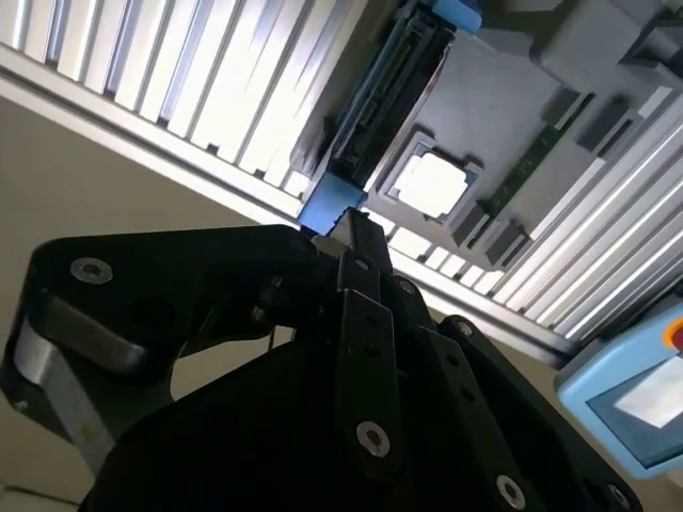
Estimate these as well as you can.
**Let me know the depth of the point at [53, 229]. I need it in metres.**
The point at [53, 229] sits about 0.375 metres away.

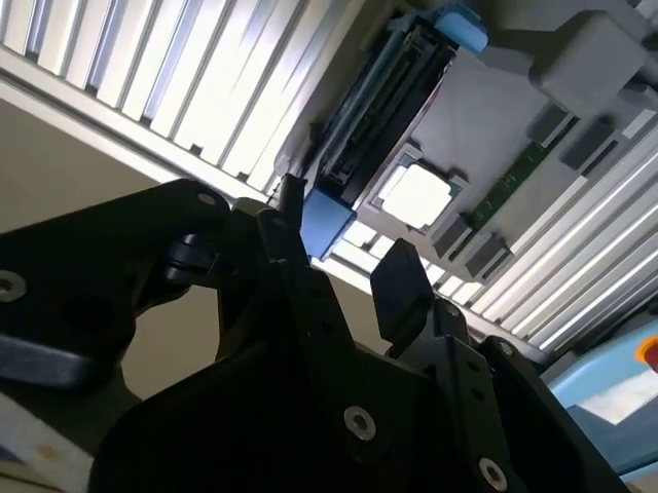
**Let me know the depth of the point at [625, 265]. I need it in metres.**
The point at [625, 265] sits about 0.357 metres away.

